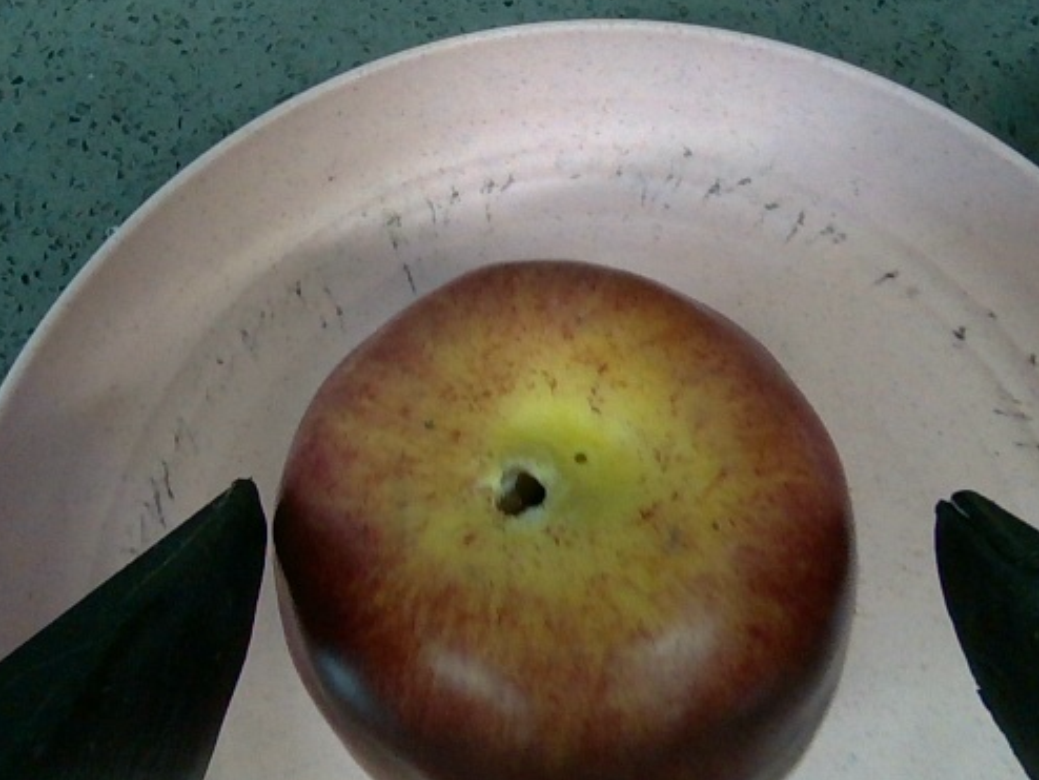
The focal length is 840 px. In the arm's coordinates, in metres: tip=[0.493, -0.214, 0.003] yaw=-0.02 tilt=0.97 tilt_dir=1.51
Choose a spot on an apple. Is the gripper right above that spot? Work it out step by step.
Apple: at (562, 530)
Going straight down, the gripper lands at: (592, 517)
Offset right in the picture ≈ -0.006 m
Offset up in the picture ≈ -0.005 m
Picture right, in the arm's axes = (cos(yaw), sin(yaw)) = (cos(-0.02), sin(-0.02)) = (1.000, -0.020)
Picture up, in the arm's axes = (-sin(yaw), cos(yaw)) = (0.020, 1.000)
Move = offset right × picture right + offset up × picture up = -0.006 × (1.000, -0.020) + (-0.005) × (0.020, 1.000) = (-0.006, -0.005) m
New position = tip + move = (0.493, -0.214) + (-0.006, -0.005) = (0.487, -0.219) m
Distance to move = √((-0.006)² + (-0.005)²) = 0.008 m
Lined up (within 0.02 m)? 0.008 < 0.02, so yes
